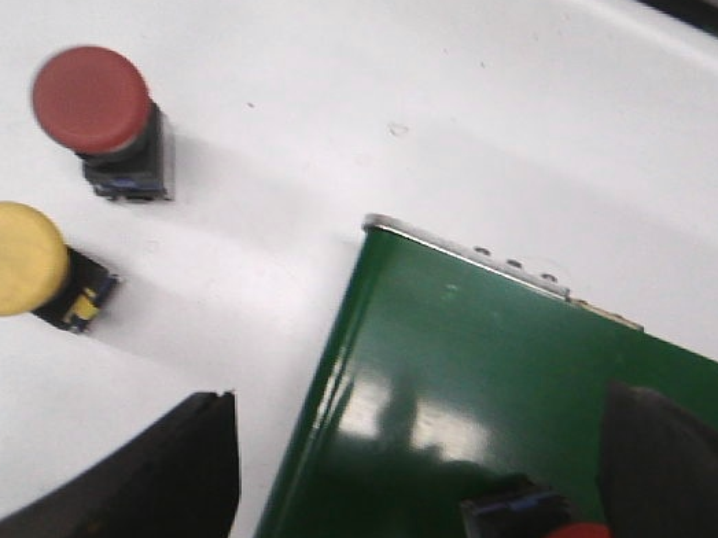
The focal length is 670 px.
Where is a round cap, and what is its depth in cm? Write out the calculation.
Pixel: (92, 103)
Edges: (50, 59), (131, 139)
Apparent size = sqrt((131 - 50)^2 + (139 - 59)^2) = 114 px
Real size ≈ 3.9 cm
Distance from the camera = focal length * real size / apparent size = 670 * 3.9 / 114 = 22.9 cm
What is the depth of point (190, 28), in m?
0.323
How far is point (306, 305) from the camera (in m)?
0.311
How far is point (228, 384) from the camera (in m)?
0.300
